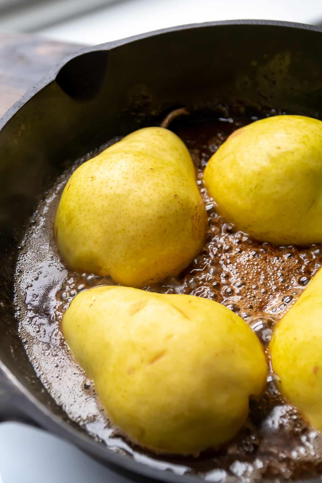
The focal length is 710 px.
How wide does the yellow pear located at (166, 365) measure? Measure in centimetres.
6.3 centimetres
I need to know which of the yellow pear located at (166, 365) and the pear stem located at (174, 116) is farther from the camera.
the pear stem
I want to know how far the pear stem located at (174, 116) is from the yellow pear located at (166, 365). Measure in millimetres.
171 millimetres
